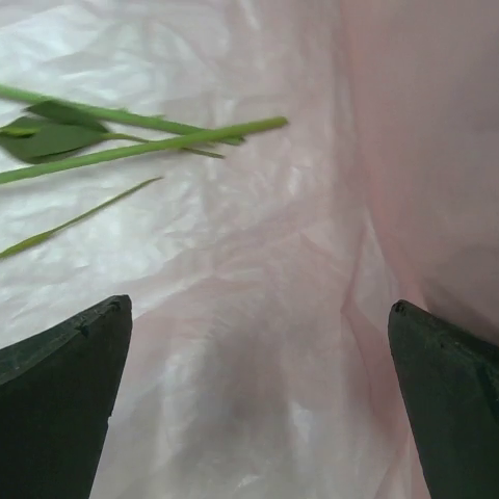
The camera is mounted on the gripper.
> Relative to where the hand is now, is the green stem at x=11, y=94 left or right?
Easy: left.
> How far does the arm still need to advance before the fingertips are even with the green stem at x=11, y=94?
Roughly 11.2 cm.
